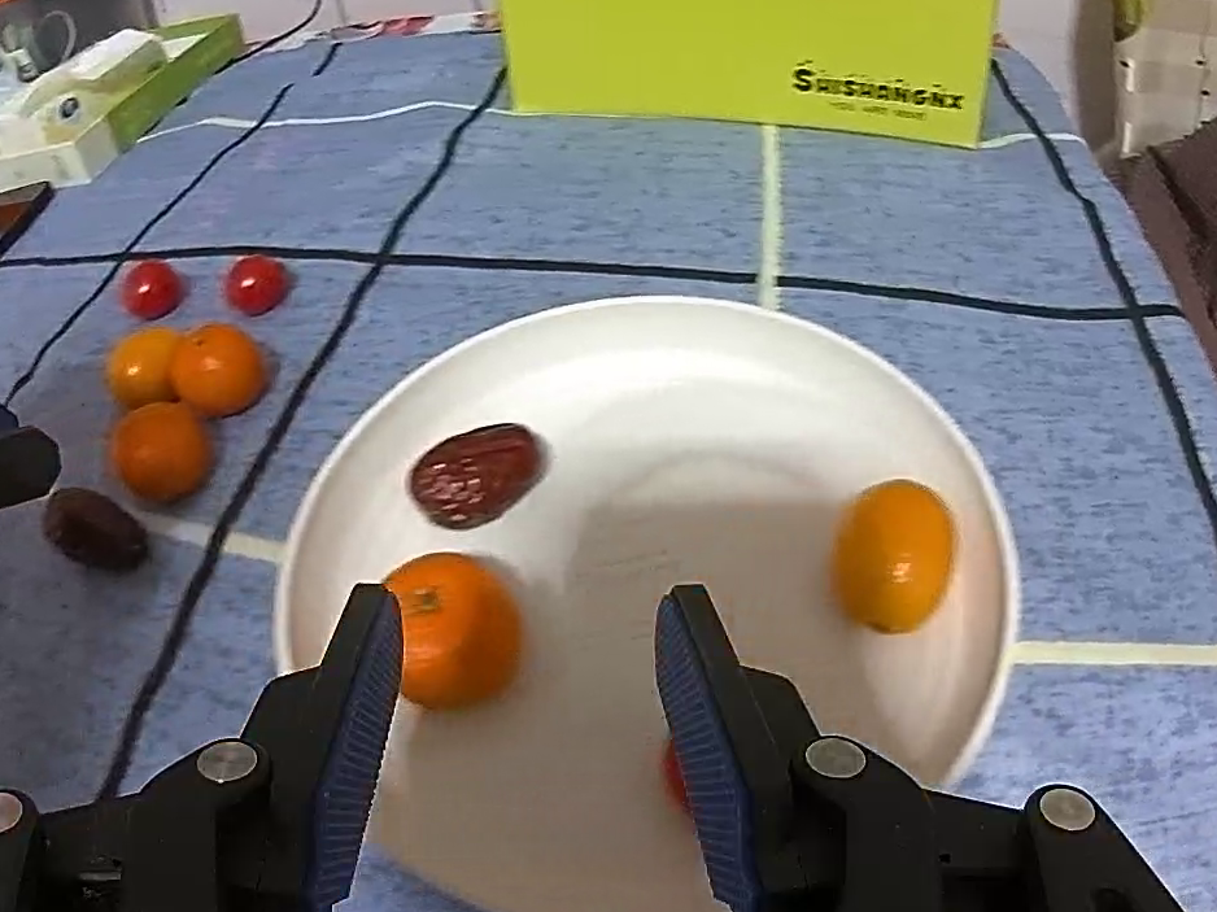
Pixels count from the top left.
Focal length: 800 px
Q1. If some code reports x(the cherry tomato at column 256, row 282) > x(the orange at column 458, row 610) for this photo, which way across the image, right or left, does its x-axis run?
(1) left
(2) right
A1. (1) left

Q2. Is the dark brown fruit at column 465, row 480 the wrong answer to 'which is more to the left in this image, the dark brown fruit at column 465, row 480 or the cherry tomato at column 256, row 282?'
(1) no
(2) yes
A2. (2) yes

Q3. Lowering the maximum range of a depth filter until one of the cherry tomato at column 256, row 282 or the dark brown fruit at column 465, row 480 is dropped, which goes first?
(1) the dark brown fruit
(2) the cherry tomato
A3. (2) the cherry tomato

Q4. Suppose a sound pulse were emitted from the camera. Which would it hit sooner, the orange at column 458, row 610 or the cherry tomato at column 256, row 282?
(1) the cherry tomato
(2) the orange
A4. (2) the orange

